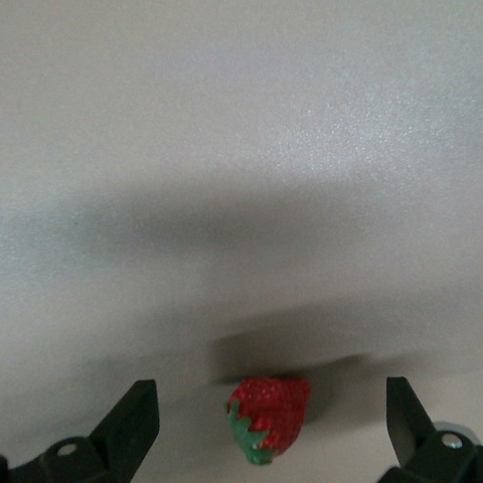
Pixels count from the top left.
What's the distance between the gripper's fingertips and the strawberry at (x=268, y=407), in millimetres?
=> 13 millimetres
